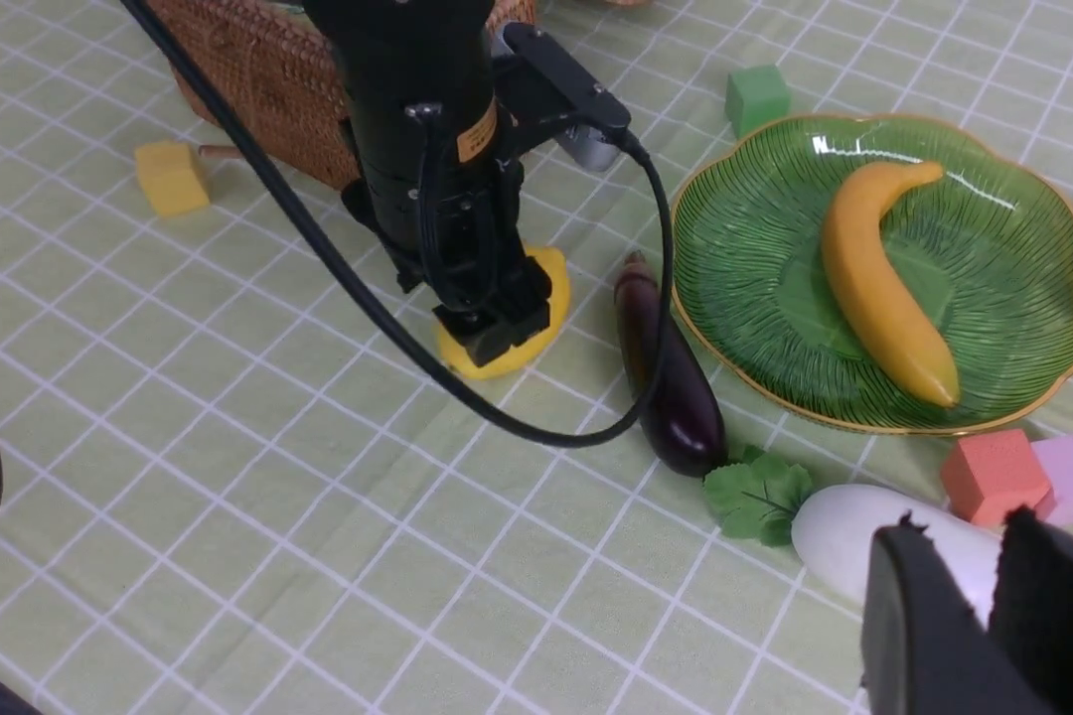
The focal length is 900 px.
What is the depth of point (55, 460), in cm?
51.1
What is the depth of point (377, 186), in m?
0.368
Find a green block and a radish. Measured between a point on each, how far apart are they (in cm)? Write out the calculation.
Green block: at (758, 98), depth ≈ 62.1 cm
Radish: at (848, 527), depth ≈ 42.5 cm
Offset in the image plane ≈ 26.2 cm
Depth offset = 62.1 - 42.5 = 19.6 cm
Total distance = √(offset in the image plane² + depth offset²) = √(26.2² + 19.6²) = 32.7 cm
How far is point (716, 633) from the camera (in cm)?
44.3
